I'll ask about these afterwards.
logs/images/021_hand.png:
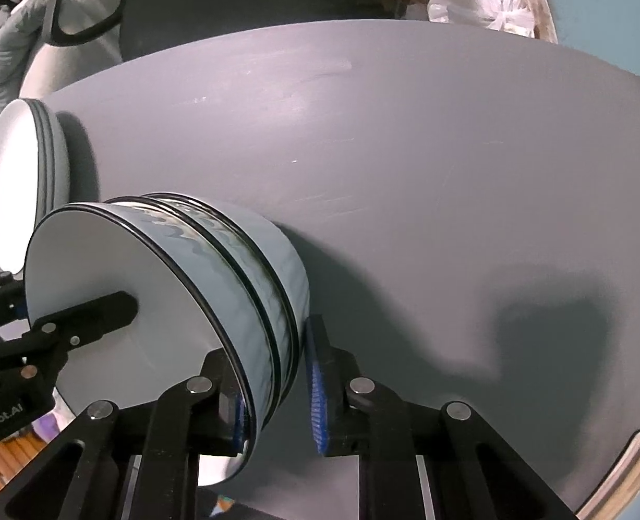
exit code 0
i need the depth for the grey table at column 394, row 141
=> Roughly 14.8 cm
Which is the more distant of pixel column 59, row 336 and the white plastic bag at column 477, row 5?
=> The white plastic bag at column 477, row 5
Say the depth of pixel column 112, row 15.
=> Roughly 39.4 cm
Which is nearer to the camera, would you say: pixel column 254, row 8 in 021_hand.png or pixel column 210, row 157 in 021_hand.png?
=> Pixel column 210, row 157 in 021_hand.png
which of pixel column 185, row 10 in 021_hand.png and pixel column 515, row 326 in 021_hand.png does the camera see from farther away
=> Pixel column 185, row 10 in 021_hand.png
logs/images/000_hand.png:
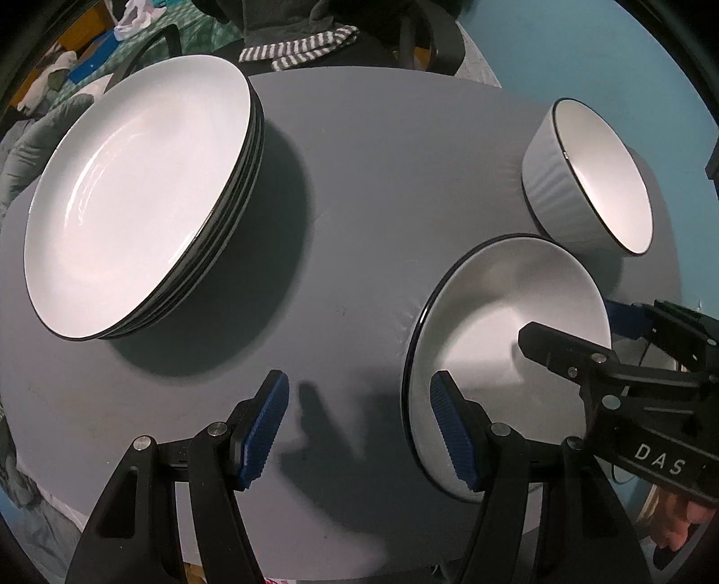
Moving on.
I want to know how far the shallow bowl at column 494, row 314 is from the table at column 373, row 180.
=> Roughly 9.3 cm
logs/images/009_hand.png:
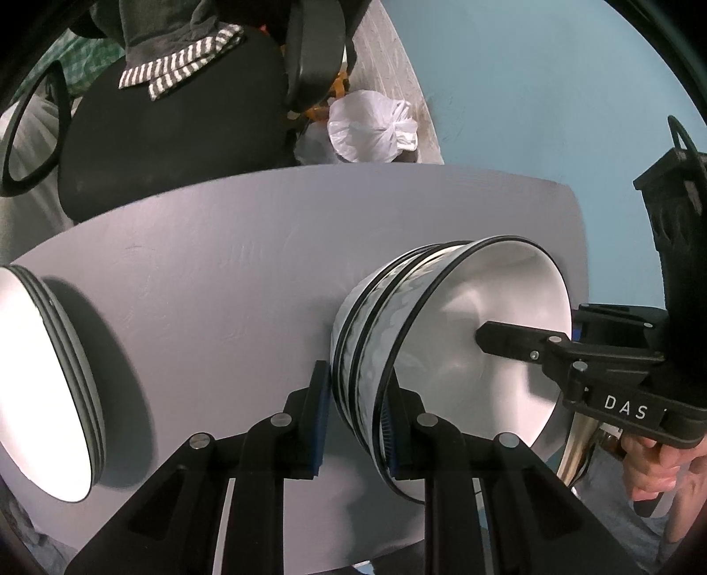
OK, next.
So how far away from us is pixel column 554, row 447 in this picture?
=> Roughly 27.1 cm
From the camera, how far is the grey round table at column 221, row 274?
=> Roughly 14.2 cm
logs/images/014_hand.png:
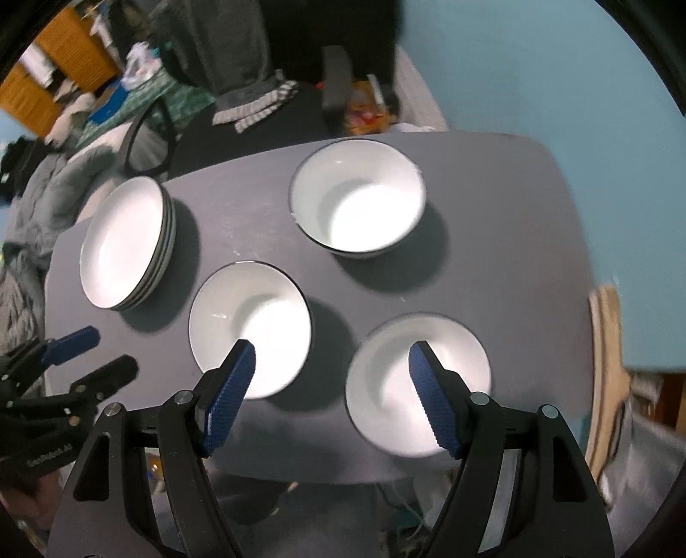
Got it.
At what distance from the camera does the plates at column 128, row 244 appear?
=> Roughly 27.5 cm
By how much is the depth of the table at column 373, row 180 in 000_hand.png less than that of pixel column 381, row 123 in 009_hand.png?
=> 34.8 cm
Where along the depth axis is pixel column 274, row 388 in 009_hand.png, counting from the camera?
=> Roughly 15.4 cm
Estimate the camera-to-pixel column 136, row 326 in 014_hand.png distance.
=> Roughly 25.8 cm
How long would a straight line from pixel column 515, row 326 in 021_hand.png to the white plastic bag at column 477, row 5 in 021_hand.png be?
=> Roughly 50.1 cm
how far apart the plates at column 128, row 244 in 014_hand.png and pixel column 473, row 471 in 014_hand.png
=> Roughly 39.5 cm
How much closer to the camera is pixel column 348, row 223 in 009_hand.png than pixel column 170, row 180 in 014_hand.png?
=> 13.7 cm
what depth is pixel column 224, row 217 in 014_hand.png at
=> Roughly 27.4 cm
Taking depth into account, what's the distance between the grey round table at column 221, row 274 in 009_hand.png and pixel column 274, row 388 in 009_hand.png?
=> Roughly 7.4 cm
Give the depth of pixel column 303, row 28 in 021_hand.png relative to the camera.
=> Roughly 14.6 cm
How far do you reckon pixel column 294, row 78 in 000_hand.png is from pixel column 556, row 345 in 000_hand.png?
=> Roughly 21.2 cm
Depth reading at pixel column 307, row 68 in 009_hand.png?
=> Roughly 20.1 cm
